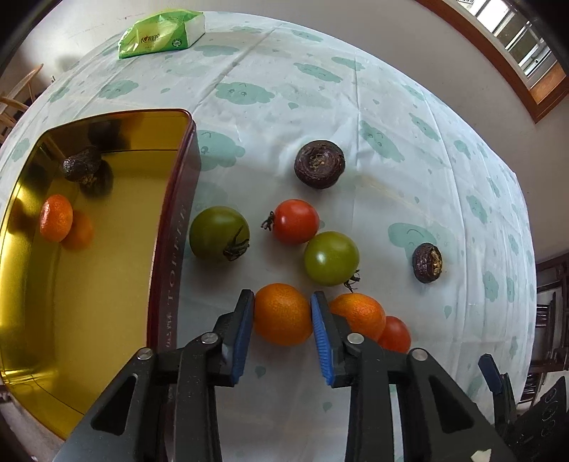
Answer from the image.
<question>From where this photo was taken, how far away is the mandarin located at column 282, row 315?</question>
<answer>Roughly 110 millimeters.</answer>
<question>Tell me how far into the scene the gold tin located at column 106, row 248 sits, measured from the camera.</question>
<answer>125 millimeters or so.</answer>
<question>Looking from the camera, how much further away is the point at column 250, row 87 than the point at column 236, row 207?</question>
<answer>My estimate is 45 millimeters.</answer>
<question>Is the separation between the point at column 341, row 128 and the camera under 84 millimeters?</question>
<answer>no</answer>
